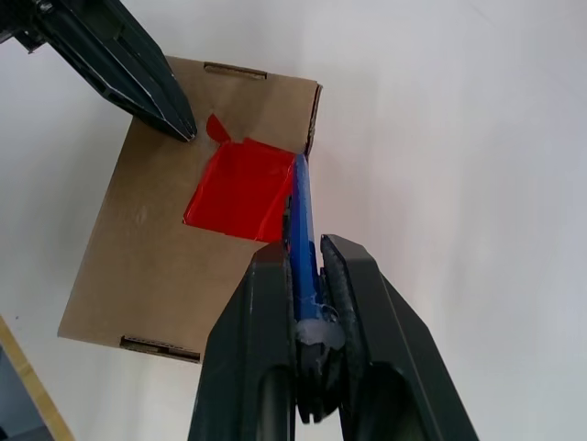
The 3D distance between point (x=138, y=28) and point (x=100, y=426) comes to 20.8 cm.
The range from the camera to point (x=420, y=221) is 23.3 cm.
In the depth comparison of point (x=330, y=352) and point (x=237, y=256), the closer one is point (x=330, y=352).
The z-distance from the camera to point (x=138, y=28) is 15.2 cm.
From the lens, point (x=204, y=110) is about 17.2 cm away.
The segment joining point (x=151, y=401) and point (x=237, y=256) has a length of 12.2 cm.
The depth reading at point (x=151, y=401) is 20.5 cm.
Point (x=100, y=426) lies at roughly 20.3 cm from the camera.
